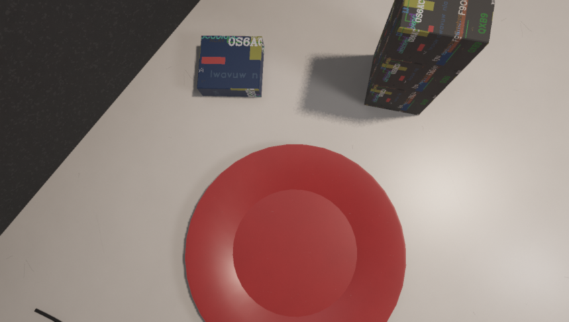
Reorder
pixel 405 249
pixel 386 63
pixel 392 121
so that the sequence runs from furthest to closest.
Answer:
pixel 392 121, pixel 405 249, pixel 386 63

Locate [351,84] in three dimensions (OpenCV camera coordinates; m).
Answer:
(0.088, -0.100, 0.527)

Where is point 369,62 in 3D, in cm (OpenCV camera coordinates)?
(11.2, -13.1, 53.1)

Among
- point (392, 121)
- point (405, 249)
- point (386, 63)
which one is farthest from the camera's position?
point (392, 121)

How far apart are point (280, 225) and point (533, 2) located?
0.444 meters

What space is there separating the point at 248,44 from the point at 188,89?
0.102m

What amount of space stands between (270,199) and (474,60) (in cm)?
32.1

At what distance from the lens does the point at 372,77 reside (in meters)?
0.483

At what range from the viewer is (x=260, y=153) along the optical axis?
1.648 feet

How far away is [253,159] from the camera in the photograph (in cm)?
50.2

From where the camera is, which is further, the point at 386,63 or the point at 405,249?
the point at 405,249

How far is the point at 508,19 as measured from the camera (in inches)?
20.87

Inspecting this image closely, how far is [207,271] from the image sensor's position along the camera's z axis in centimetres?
48.6

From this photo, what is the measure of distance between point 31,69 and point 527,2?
600 millimetres

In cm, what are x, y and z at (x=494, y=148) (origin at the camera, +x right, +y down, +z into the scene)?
(26.4, -1.6, 50.3)

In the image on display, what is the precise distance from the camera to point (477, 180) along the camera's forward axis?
497 mm

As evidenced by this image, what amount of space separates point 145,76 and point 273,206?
0.822 ft

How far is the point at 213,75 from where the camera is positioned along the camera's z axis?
1.667 feet

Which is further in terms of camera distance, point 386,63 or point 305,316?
point 305,316

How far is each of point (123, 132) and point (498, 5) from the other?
52.9cm

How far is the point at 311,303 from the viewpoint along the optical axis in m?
0.480

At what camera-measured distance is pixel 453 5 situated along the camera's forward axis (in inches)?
12.64
